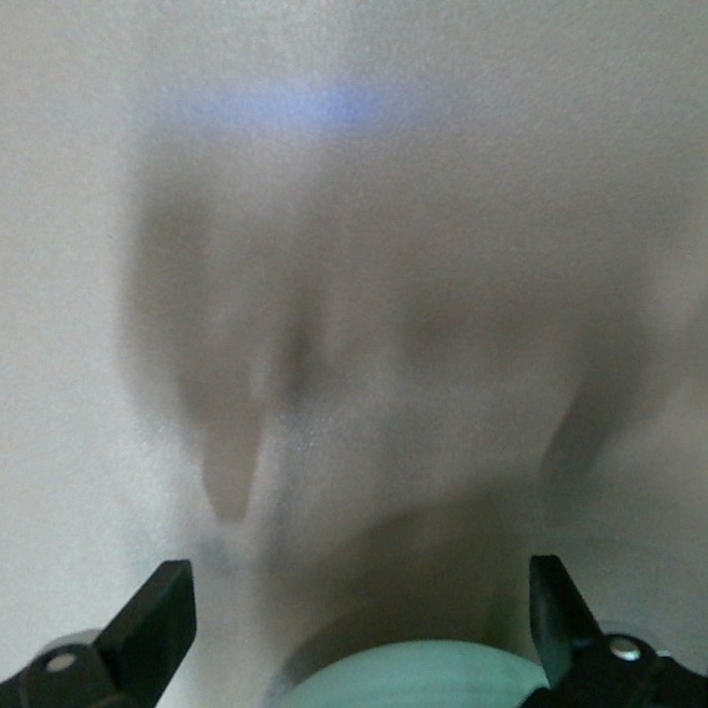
<question>What horizontal-and-vertical displacement aligns the gripper with the green bowl near (413,671)? Round it.</question>
<answer>right 1 cm; down 3 cm</answer>
